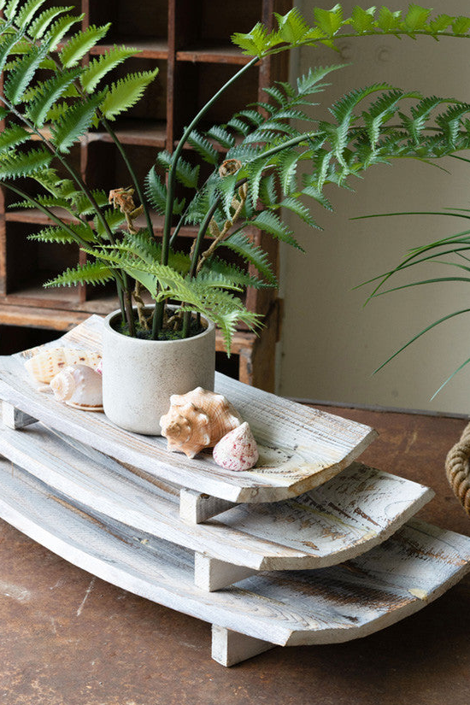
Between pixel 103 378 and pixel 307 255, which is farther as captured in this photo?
pixel 307 255

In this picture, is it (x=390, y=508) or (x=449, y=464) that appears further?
(x=449, y=464)

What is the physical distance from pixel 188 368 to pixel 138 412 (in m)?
0.08

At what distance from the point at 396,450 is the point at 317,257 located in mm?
1093

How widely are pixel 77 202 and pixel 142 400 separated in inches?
11.2

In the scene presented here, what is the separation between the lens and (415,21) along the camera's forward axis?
114cm

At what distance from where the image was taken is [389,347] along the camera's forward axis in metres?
2.70

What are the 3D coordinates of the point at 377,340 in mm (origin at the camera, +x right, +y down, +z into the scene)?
(384, -32, 2703)

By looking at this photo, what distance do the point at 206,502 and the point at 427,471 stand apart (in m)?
0.53

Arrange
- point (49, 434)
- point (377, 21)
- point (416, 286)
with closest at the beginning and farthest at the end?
point (377, 21)
point (49, 434)
point (416, 286)

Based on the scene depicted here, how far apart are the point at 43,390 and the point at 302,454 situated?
0.40m

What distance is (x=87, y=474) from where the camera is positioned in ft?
4.21

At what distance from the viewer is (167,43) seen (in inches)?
86.9

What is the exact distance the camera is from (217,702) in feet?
3.59

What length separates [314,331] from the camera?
2737mm

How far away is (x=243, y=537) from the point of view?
1.14 meters

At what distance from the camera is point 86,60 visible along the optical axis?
2.17 m

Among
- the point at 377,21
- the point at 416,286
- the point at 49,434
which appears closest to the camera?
the point at 377,21

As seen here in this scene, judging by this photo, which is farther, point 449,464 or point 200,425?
point 449,464

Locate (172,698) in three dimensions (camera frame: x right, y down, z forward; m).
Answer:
(-0.07, 0.38, 1.09)

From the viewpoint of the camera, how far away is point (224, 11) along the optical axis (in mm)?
2363

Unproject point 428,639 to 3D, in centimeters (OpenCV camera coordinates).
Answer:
(23, 35, 121)

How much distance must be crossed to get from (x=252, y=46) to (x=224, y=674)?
739mm
